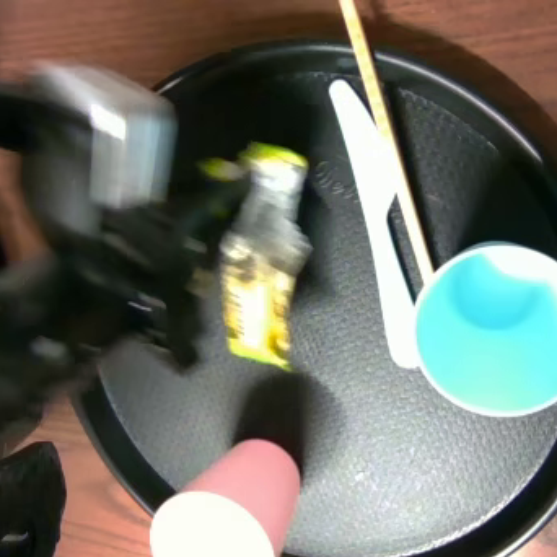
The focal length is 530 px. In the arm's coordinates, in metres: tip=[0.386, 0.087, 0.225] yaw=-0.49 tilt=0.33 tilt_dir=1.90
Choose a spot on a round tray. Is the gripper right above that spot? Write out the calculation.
Round tray: at (438, 482)
Where the gripper would land: (416, 300)
Gap right in the image: about 0.013 m
Gap up in the image: about -0.138 m
Image right, in the arm's axes = (cos(yaw), sin(yaw)) = (cos(-0.49), sin(-0.49)) = (0.882, -0.471)
Image up, in the arm's axes = (-sin(yaw), cos(yaw)) = (0.471, 0.882)
Move = gap right * image right + gap up * image up = 0.013 * (0.882, -0.471) + (-0.138) * (0.471, 0.882) = (-0.054, -0.128) m
Target = tip + move = (0.386, 0.087) + (-0.054, -0.128) = (0.332, -0.041) m
Length of the move = sqrt((-0.054)^2 + (-0.128)^2) = 0.139 m
Lined up (within 0.02 m)? 0.139 >= 0.02, so no
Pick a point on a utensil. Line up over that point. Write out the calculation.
Utensil: at (365, 147)
Where the gripper would land: (416, 300)
Gap right in the image: about -0.036 m
Gap up in the image: about 0.072 m
Image right, in the arm's axes = (cos(yaw), sin(yaw)) = (cos(-0.49), sin(-0.49)) = (0.882, -0.471)
Image up, in the arm's axes = (-sin(yaw), cos(yaw)) = (0.471, 0.882)
Move = gap right * image right + gap up * image up = -0.036 * (0.882, -0.471) + 0.072 * (0.471, 0.882) = (0.002, 0.080) m
Target = tip + move = (0.386, 0.087) + (0.002, 0.080) = (0.388, 0.167) m
Length of the move = sqrt(0.002^2 + 0.080^2) = 0.080 m
Lined up before moving (within 0.02 m)? 0.080 >= 0.02, so no
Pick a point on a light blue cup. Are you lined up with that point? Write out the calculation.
Light blue cup: at (504, 315)
Where the gripper would land: (416, 300)
Gap right in the image: about 0.044 m
Gap up in the image: about -0.019 m
Image right, in the arm's axes = (cos(yaw), sin(yaw)) = (cos(-0.49), sin(-0.49)) = (0.882, -0.471)
Image up, in the arm's axes = (-sin(yaw), cos(yaw)) = (0.471, 0.882)
Move = gap right * image right + gap up * image up = 0.044 * (0.882, -0.471) + (-0.019) * (0.471, 0.882) = (0.030, -0.037) m
Target = tip + move = (0.386, 0.087) + (0.030, -0.037) = (0.416, 0.050) m
Length of the move = sqrt(0.030^2 + (-0.037)^2) = 0.048 m
Lined up (within 0.02 m)? 0.048 >= 0.02, so no
